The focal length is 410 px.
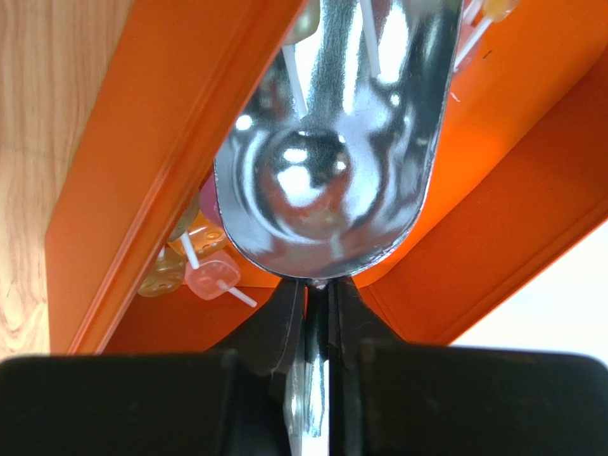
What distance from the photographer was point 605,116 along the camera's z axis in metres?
0.171

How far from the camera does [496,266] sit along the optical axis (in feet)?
0.656

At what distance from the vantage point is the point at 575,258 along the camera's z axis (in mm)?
567

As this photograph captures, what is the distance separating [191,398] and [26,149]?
0.103m

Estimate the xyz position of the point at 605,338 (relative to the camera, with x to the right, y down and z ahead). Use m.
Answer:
(0.422, 0.154, 0.554)

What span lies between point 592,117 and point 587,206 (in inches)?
1.54

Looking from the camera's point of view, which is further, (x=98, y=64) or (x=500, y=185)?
(x=500, y=185)

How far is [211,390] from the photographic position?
32mm

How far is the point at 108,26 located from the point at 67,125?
0.028 m

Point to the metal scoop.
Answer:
[334,171]

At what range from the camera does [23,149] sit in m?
0.105

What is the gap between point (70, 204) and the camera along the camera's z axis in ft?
0.380

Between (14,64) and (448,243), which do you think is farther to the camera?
(448,243)

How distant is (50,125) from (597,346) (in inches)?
27.30

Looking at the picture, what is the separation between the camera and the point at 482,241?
20.6cm

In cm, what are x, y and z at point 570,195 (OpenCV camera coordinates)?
(12.1, -1.5, 18.0)

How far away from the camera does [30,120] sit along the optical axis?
3.98 inches

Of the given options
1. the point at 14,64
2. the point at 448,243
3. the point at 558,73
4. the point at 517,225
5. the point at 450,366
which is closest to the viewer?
the point at 450,366
